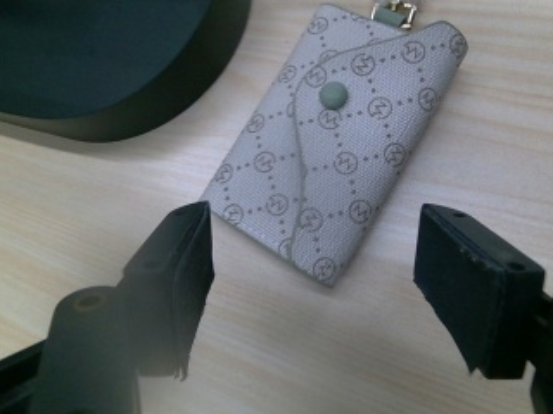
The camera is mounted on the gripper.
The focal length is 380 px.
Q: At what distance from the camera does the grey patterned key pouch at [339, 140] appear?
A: It's about 5.4 in away.
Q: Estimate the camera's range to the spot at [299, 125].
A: I'd say 5.5 in.
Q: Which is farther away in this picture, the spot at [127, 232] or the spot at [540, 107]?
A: My answer is the spot at [127, 232].
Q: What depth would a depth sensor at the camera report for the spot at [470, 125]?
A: 5.9 in, roughly.
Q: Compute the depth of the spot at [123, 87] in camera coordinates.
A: 7.7 in, roughly.
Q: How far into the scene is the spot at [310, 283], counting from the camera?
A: Looks like 6.0 in.
